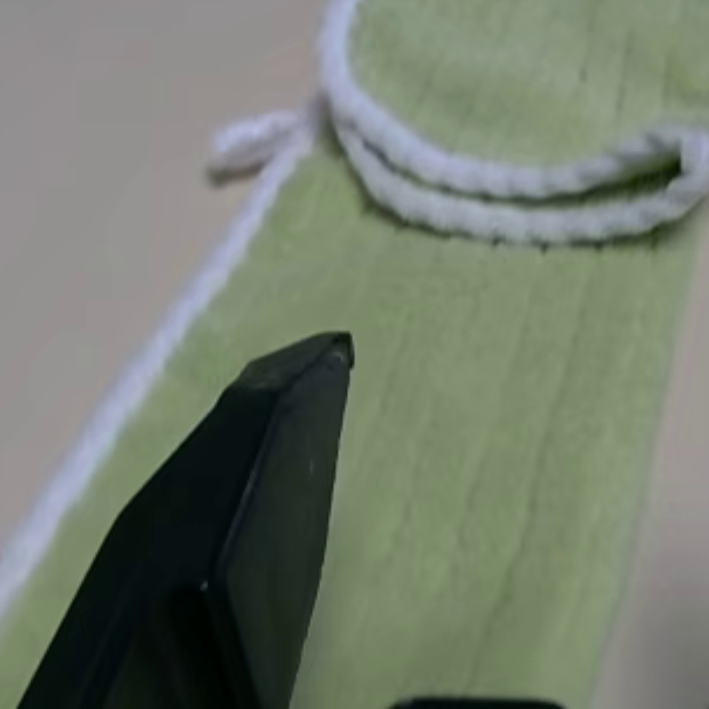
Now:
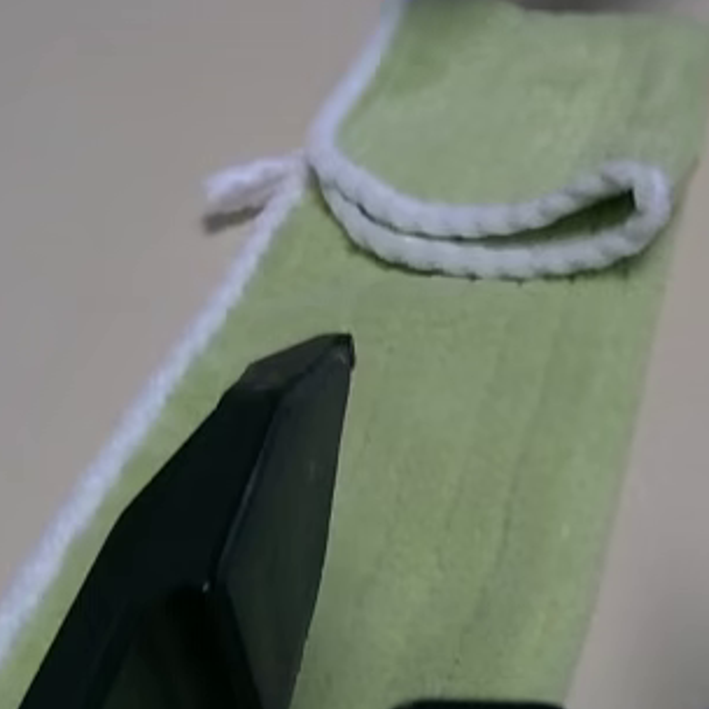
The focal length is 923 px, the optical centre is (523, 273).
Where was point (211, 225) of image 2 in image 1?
[215, 178]
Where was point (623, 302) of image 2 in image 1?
[652, 273]
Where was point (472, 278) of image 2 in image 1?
[496, 243]
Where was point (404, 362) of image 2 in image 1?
[423, 329]
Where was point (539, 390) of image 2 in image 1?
[567, 363]
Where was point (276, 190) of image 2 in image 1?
[285, 143]
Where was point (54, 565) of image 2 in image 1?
[48, 535]
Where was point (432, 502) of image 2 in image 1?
[453, 479]
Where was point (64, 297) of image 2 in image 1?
[59, 249]
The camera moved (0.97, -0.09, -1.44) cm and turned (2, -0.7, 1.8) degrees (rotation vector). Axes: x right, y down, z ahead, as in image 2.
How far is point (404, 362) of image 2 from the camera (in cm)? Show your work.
In image 1: (423, 329)
Lens distortion: small
Corrected for the turn = (423, 329) rotated by (-2, 0.7, -1.8) degrees = (436, 364)
Disparity in x = 436 - 404 = 32 px
Pixels from centre = 436 - 523 = -87 px
Depth = (focal length · move right - pixels from centre · move ahead) / disparity = (923 · 0.97 - (-87) · (-1.44)) / 32 = (895.31 - 125.28) / 32 = 770.03 / 32 = 24.1 cm
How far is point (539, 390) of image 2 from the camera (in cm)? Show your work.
In image 1: (567, 363)
Lens distortion: small
Corrected for the turn = (567, 363) rotated by (-2, 0.7, -1.8) degrees = (582, 394)
Disparity in x = 582 - 539 = 43 px
Pixels from centre = 582 - 523 = 59 px
Depth = (focal length · move right - pixels from centre · move ahead) / disparity = (923 · 0.97 - 59 · (-1.44)) / 43 = (895.31 - (-84.96)) / 43 = 980.27 / 43 = 22.8 cm
